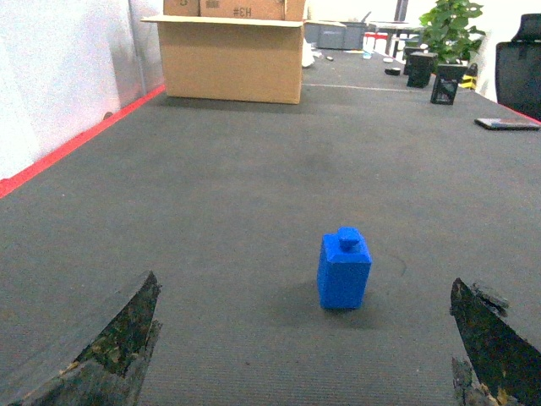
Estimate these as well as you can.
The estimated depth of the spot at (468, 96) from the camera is 139.8 cm.
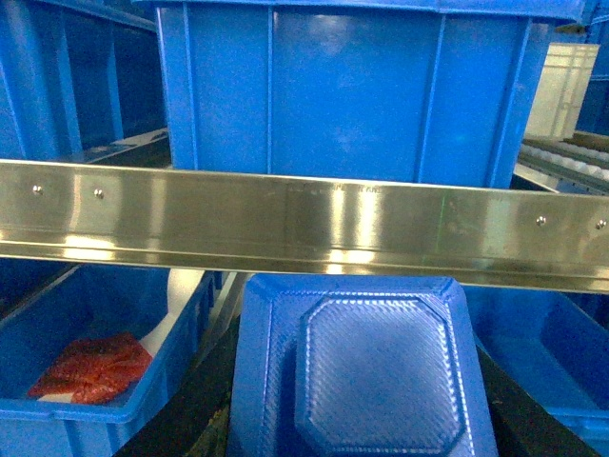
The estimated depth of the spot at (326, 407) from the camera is 6.1 cm.
